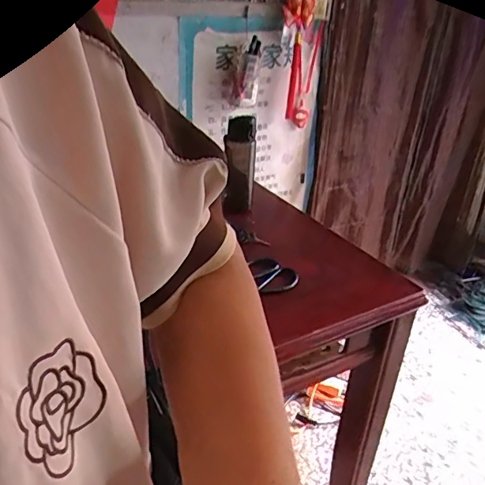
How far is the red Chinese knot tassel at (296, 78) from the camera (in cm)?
140.0
